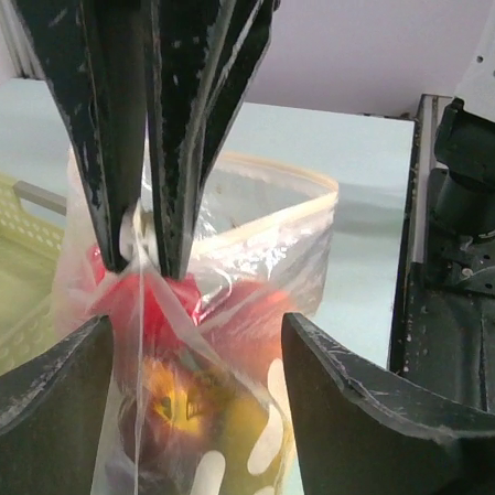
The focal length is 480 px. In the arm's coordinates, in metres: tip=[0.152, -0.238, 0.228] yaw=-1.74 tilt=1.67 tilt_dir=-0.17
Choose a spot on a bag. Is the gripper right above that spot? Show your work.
Bag: pixel (222, 309)
Spot straight below the gripper: (195, 325)
Error right in the image ≈ 0.009 m
Error up in the image ≈ 0.002 m
Image right, in the arm's axes = (cos(yaw), sin(yaw)) = (cos(-1.74), sin(-1.74)) = (-0.168, -0.986)
Image up, in the arm's axes = (-sin(yaw), cos(yaw)) = (0.986, -0.168)
Move = error right × image right + error up × image up = 0.009 × (-0.168, -0.986) + 0.002 × (0.986, -0.168) = (0.000, -0.009) m
New position = tip + move = (0.152, -0.238) + (0.000, -0.009) = (0.152, -0.247) m
Length of the move = √(0.000² + (-0.009)²) = 0.009 m
Lined up (within 0.02 m)? 0.009 < 0.02, so yes
